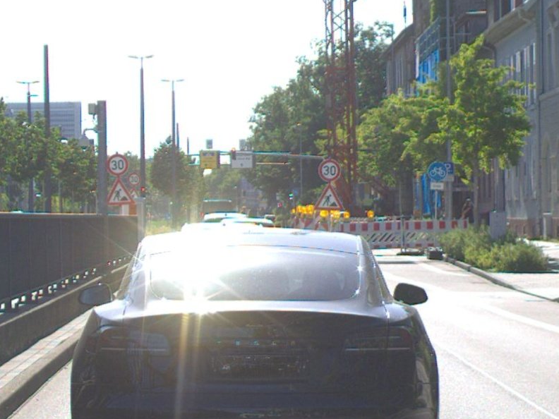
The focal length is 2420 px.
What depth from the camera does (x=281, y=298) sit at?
12.1 metres

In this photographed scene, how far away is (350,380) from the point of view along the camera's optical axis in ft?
38.5

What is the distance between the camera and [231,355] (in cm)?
1171

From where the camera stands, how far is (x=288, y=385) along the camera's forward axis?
1186cm

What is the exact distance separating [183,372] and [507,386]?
1072 centimetres

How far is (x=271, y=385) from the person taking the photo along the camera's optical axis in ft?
38.9

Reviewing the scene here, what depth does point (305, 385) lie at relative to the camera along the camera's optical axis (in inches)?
467

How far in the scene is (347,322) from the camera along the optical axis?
11982 mm

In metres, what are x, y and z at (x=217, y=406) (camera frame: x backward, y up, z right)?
(-11.75, -0.95, -0.30)

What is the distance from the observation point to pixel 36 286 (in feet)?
82.2

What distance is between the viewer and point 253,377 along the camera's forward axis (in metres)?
11.9

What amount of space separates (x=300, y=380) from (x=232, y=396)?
340mm

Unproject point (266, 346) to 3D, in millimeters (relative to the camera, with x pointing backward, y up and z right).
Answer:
(-11807, -668, -62)

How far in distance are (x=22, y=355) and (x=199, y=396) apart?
10125 mm

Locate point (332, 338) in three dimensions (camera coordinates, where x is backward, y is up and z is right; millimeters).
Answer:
(-11841, -627, 260)
